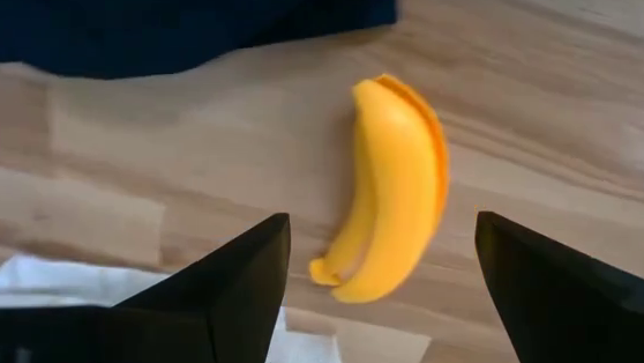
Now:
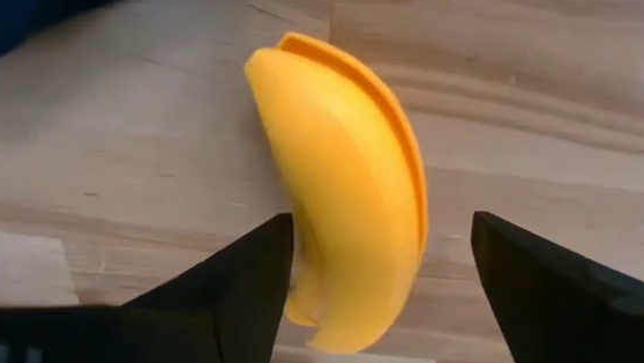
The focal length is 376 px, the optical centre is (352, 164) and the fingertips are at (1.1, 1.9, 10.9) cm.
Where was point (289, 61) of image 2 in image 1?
[384, 90]
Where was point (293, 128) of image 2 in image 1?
[383, 137]
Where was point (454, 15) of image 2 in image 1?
[480, 83]
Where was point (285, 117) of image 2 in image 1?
[379, 127]
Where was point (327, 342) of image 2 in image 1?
[349, 292]
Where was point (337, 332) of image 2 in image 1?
[363, 284]
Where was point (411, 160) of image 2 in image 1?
[442, 172]
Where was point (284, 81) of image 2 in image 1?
[381, 103]
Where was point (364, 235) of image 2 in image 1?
[403, 217]
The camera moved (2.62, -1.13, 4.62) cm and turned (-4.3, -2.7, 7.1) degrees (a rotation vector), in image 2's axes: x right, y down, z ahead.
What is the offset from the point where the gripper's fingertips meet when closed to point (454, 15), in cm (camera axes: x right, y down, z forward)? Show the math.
Match in image 1: (480, 83)
Lens distortion: small
Corrected for the turn = (480, 83) rotated by (4.3, 2.7, -7.1) degrees = (490, 34)
Parallax in x = 490 - 454 = 36 px
Pixels from centre = 490 - 352 = 138 px
Depth = (focal length · move right - pixels from centre · move ahead) / parallax = (376 · 2.62 - 138 · 4.62) / 36 = (985.12 - 637.56) / 36 = 347.56 / 36 = 9.7 cm
Right of the camera = (x - centre x) · depth / focal length = (454 - 352) · 9.7 / 376 = 2.6 cm
Down from the camera = (y - centre y) · depth / focal length = (15 - 164) · 9.7 / 376 = -3.8 cm
Offset = (right, down, depth) - fingertips = (2.6, -3.8, 9.7) - (1.1, 1.9, 10.9) = (1.5, -5.7, -1.2) cm
Between the fingers? no
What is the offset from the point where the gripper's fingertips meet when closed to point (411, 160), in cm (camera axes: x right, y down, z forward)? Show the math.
Match in image 1: (442, 172)
Lens distortion: small
Corrected for the turn = (442, 172) rotated by (4.3, 2.7, -7.1) degrees = (460, 131)
Parallax in x = 460 - 411 = 49 px
Pixels from centre = 460 - 352 = 108 px
Depth = (focal length · move right - pixels from centre · move ahead) / parallax = (376 · 2.62 - 108 · 4.62) / 49 = (985.12 - 498.96) / 49 = 486.16 / 49 = 9.9 cm
Right of the camera = (x - centre x) · depth / focal length = (411 - 352) · 9.9 / 376 = 1.6 cm
Down from the camera = (y - centre y) · depth / focal length = (160 - 164) · 9.9 / 376 = -0.1 cm
Offset = (right, down, depth) - fingertips = (1.6, -0.1, 9.9) - (1.1, 1.9, 10.9) = (0.5, -2.0, -1.0) cm
Between the fingers? no
